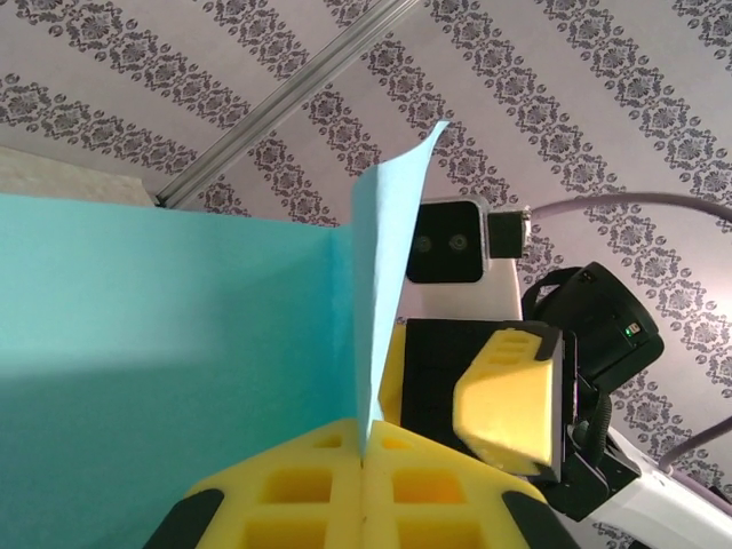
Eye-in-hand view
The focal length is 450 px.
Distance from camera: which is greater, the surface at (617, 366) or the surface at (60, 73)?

surface at (60, 73)

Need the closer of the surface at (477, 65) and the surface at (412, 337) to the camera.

surface at (412, 337)

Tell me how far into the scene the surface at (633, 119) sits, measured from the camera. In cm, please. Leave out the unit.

67.3

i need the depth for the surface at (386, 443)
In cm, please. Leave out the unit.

8.0

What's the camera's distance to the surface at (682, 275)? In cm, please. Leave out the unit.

66.0

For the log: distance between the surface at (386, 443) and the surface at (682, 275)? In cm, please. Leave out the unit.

75.1

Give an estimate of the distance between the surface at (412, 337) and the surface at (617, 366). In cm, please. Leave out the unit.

13.8

